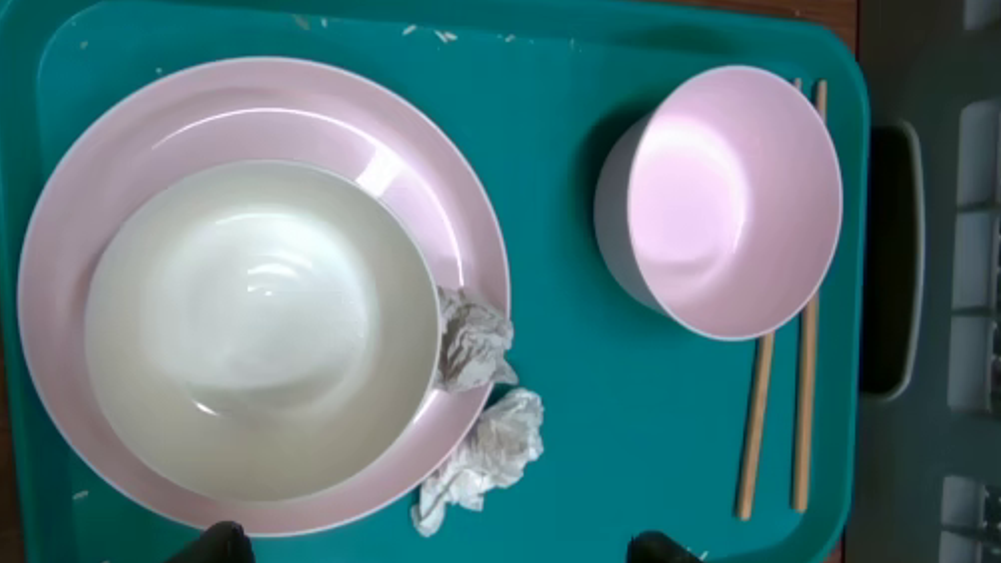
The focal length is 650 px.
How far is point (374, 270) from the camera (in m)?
0.27
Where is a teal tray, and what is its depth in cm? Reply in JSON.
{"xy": [534, 96], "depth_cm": 29.6}
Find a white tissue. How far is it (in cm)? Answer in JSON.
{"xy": [500, 448], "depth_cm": 27.3}
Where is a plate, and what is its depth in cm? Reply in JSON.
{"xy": [242, 108], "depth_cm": 24.7}
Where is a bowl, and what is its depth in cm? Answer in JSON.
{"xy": [722, 188], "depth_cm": 33.0}
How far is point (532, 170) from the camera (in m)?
0.30
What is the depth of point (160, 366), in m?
0.25
